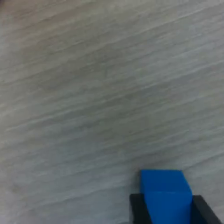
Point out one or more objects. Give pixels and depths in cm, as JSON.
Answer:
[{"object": "blue cube", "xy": [165, 193], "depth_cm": 15.1}]

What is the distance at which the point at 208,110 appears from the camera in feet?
0.547

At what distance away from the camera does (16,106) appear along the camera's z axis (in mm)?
168

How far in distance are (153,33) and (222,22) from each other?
3.6 centimetres

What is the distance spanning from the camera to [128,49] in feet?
0.517

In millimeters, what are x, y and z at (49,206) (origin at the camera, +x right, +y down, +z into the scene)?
(-41, 62, 186)

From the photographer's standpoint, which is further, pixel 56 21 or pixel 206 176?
pixel 206 176

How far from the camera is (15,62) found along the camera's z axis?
160 millimetres

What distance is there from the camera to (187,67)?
160 mm

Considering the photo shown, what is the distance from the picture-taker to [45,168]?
0.587ft

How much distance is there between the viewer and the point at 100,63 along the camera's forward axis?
160mm

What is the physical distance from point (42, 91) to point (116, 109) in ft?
0.146

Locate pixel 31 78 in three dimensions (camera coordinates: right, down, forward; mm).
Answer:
(-46, -19, 163)

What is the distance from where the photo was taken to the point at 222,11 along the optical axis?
0.151 m

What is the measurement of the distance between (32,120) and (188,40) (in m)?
0.100

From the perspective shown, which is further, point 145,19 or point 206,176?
point 206,176

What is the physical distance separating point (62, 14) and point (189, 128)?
9.6cm
